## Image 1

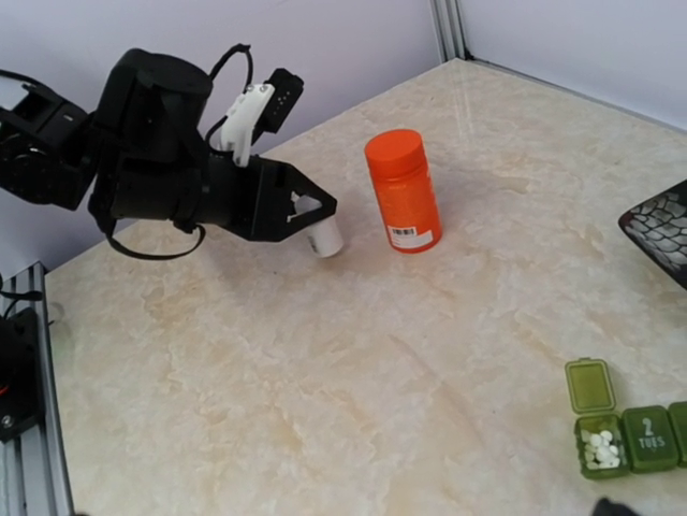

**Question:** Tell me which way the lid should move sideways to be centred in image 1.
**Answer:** left

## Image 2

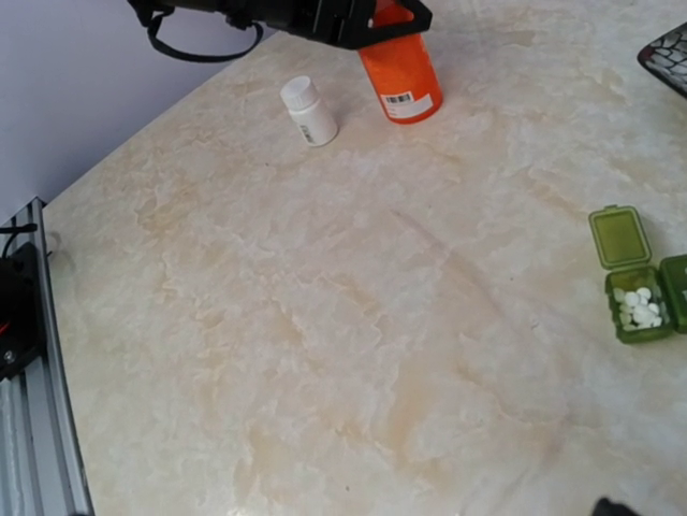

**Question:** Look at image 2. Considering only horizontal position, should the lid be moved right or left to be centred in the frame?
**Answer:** left

